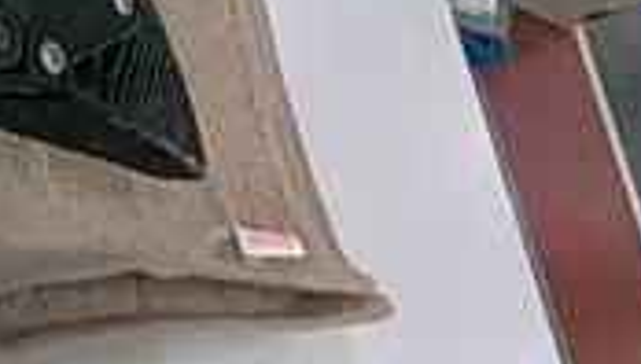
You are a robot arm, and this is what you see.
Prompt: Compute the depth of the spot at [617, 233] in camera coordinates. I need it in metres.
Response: Approximately 2.650 metres

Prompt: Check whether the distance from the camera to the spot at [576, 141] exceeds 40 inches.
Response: Yes

